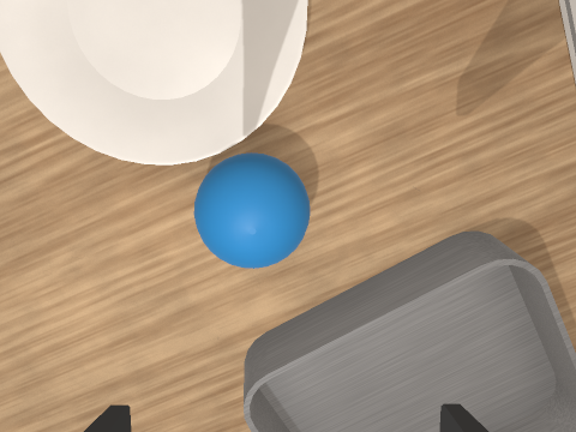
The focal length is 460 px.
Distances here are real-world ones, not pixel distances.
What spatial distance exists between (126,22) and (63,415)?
311mm

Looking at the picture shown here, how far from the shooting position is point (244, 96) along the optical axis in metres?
0.295

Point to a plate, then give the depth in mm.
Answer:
(153, 70), 294 mm

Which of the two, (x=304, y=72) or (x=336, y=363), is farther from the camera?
(x=336, y=363)

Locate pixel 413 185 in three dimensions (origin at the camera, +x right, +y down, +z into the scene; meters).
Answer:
(0.091, -0.022, 0.337)

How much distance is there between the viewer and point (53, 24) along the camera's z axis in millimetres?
278

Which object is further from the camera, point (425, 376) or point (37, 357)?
point (425, 376)

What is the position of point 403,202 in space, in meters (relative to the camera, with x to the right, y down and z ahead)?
(0.085, -0.010, 0.340)

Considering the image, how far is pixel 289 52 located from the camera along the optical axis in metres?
0.284

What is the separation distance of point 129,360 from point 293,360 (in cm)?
14.0

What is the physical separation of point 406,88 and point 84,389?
338 mm

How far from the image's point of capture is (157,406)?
0.384m

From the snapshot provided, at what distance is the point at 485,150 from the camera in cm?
33.2

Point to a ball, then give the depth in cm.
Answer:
(252,210), 25.9 cm

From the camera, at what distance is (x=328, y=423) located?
15.68 inches

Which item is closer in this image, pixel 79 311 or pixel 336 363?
pixel 79 311

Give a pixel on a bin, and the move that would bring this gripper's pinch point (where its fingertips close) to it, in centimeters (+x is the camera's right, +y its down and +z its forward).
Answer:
(425, 351), offset (11.3, 5.0, 24.8)

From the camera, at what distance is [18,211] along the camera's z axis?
1.057 feet

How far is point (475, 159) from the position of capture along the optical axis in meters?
0.334

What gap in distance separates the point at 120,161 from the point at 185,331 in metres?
0.140
